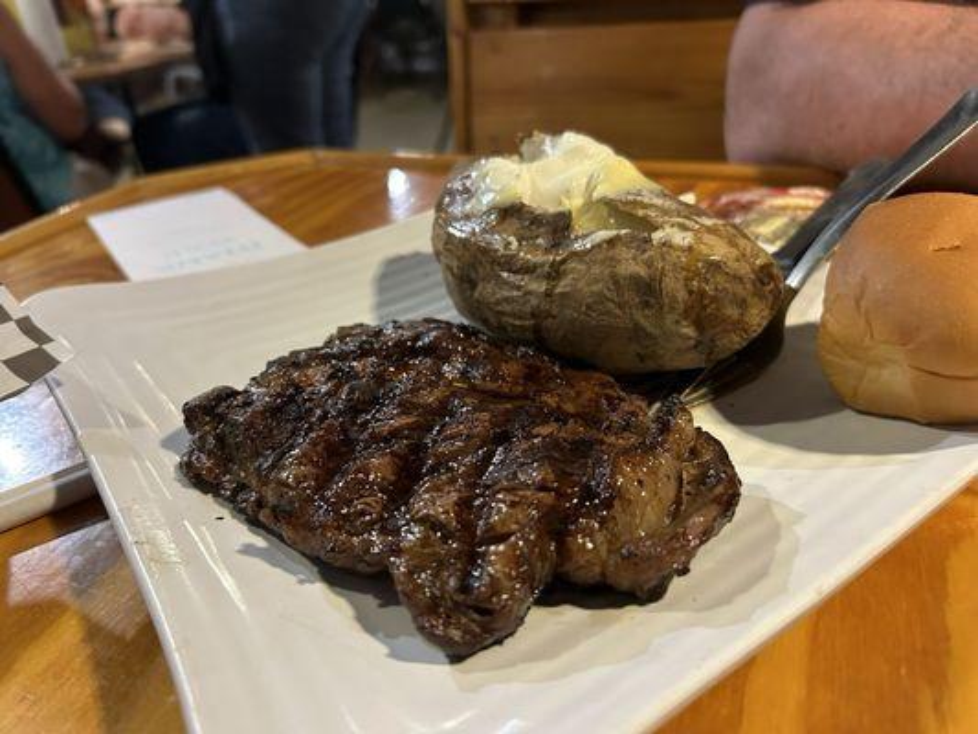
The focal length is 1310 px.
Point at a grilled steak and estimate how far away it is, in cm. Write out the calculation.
Position in the image: (461, 474)
Opposite edges: (191, 430), (731, 512)
Span in pixels = √((731 - 191)² + (512 - 430)²) = 546 px
Real span ≈ 18.1 cm
Depth = focal length × real span / span in pixels = 1310 × 18.1 / 546 = 43.4 cm
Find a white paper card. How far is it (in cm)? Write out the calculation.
Position in the image: (189, 235)
Opposite edges: (100, 237), (298, 241)
Span in pixels = √((298 - 100)² + (241 - 237)²) = 198 px
Real span ≈ 10.1 cm
Depth = focal length × real span / span in pixels = 1310 × 10.1 / 198 = 66.8 cm
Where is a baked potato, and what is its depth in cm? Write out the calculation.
Position in the image: (597, 261)
Opposite edges: (435, 210), (769, 316)
Span in pixels = √((769 - 435)² + (316 - 210)²) = 350 px
Real span ≈ 13.1 cm
Depth = focal length × real span / span in pixels = 1310 × 13.1 / 350 = 49.0 cm
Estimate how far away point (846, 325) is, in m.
0.483
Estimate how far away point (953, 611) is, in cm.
42.5
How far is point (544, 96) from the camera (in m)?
0.944
